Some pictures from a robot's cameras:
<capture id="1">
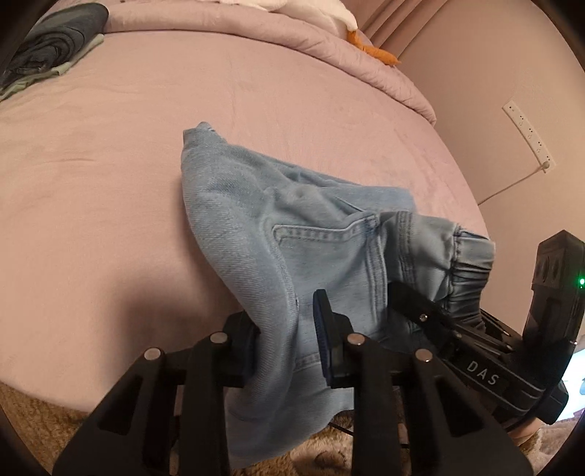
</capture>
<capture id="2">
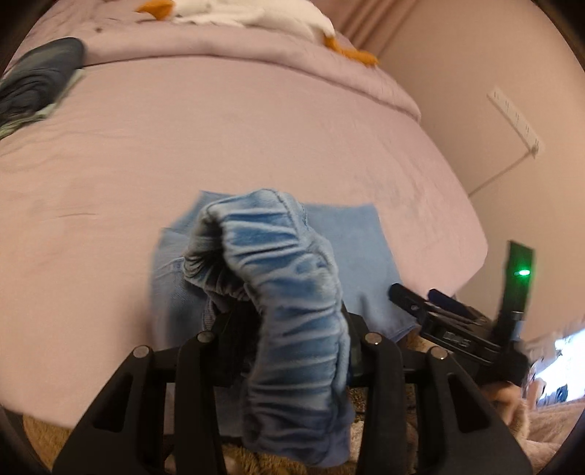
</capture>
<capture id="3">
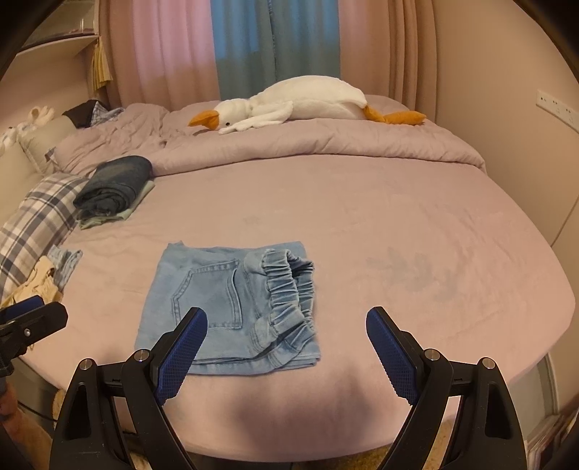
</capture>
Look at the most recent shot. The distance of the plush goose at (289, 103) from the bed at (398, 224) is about 0.59 meters.
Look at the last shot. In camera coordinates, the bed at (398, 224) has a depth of 0.39 meters.
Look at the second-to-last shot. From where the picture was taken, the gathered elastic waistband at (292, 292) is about 0.08 meters away.
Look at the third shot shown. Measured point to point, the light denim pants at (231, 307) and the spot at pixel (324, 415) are 0.17 meters apart.
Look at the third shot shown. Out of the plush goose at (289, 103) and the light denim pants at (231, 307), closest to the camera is the light denim pants.
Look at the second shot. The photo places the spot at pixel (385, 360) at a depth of 0.06 meters.
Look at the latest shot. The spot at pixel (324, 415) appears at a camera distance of 0.18 meters.
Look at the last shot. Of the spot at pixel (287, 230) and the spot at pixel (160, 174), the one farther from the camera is the spot at pixel (160, 174).
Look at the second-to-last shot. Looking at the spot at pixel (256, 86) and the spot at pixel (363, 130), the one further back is the spot at pixel (363, 130).
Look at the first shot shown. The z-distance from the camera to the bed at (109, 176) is 0.15 meters.
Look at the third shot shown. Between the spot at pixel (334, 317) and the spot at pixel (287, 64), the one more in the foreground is the spot at pixel (334, 317).
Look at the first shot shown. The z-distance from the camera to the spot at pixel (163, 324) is 0.13 meters.
